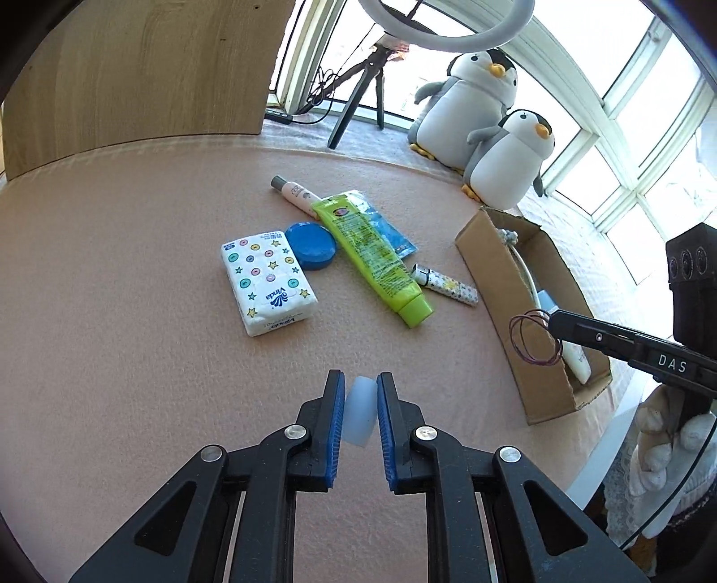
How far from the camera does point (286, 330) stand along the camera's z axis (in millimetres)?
205

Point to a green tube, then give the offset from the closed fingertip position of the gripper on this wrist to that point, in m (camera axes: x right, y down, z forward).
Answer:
[374,259], offset (0.013, -0.077, 0.119)

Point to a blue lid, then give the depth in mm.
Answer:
(310, 245), 238 mm

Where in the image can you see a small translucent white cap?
(360,417)

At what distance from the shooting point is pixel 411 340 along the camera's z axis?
0.789 feet

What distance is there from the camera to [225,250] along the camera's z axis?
0.191 m

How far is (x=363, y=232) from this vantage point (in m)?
0.258

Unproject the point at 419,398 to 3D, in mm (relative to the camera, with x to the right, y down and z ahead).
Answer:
(48, 75, 214)

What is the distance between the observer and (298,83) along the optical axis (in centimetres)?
35.4

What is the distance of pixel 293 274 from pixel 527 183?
0.446 m

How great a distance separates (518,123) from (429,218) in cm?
24.9

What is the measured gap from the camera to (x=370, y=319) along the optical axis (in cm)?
23.7

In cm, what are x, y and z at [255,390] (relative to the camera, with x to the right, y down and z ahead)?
(-7.2, 5.8, 17.3)

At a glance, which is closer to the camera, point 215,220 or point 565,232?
point 215,220

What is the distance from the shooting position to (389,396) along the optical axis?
10.0 cm

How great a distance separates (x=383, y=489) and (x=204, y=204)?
30.2 cm

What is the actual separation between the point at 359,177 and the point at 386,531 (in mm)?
391

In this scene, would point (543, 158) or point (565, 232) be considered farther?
point (565, 232)

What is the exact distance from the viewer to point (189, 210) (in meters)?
0.227

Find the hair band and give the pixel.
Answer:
(533,339)

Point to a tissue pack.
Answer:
[269,283]

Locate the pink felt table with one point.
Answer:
[112,358]

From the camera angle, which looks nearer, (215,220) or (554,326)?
(554,326)
